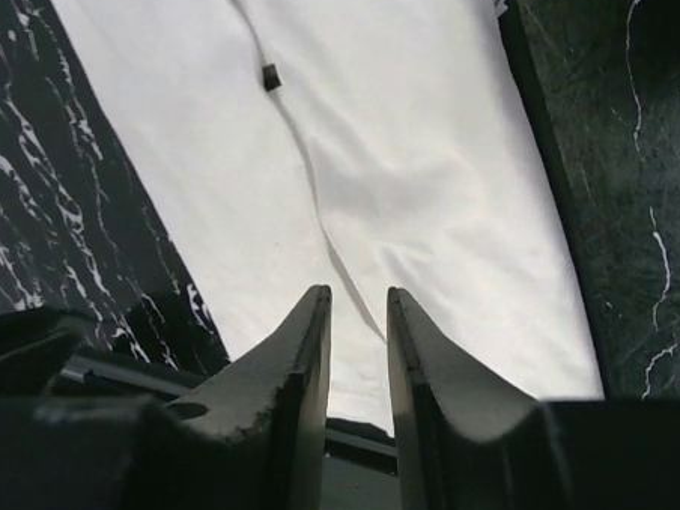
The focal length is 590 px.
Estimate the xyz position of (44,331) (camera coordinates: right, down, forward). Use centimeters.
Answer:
(-16.8, 4.3, 34.4)

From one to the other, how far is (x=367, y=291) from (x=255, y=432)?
231 millimetres

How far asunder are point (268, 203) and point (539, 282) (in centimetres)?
14.0

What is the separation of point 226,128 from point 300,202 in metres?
0.053

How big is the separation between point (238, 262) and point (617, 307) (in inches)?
8.00

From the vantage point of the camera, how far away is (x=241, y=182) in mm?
309

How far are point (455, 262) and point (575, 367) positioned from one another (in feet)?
0.225

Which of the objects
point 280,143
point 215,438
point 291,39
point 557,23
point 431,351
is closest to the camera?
point 215,438

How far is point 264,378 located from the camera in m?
0.091

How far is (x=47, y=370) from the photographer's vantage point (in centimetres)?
34.0

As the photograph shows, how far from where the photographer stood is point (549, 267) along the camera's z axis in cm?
23.8

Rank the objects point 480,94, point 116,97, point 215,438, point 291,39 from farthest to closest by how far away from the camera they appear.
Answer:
point 116,97
point 291,39
point 480,94
point 215,438

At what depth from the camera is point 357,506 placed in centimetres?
41.6

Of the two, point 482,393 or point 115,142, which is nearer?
point 482,393

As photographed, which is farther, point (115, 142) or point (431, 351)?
point (115, 142)

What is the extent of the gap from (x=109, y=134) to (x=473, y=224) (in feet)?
0.768

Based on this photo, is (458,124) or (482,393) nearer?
(482,393)

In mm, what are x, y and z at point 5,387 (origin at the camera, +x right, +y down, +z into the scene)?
(-174, 69, 316)

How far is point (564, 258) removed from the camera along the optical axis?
0.768 feet

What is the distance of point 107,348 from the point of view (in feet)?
1.680

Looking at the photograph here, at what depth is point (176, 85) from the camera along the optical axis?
29.8 centimetres

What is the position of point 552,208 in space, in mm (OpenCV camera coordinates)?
(83, -18, 227)

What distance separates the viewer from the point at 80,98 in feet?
1.170
